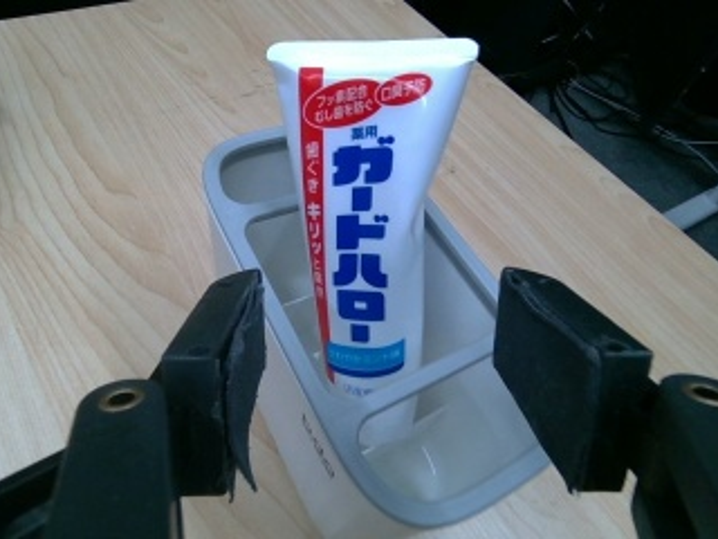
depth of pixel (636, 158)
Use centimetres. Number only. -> 159.6
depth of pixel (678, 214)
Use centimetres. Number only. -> 142.5
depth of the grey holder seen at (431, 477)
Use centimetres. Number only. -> 21.8
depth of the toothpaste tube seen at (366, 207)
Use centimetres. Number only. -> 15.1
